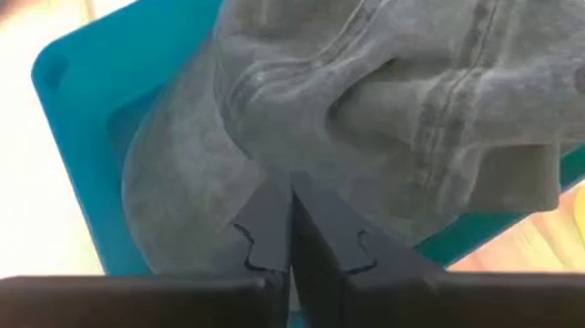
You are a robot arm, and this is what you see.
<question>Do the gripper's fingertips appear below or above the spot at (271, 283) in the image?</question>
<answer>above</answer>
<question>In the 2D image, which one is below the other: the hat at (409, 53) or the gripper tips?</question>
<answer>the gripper tips</answer>
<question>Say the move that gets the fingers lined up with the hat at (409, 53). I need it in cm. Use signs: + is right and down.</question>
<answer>[+3.9, -2.9]</answer>
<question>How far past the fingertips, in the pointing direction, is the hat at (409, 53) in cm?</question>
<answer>3.4</answer>
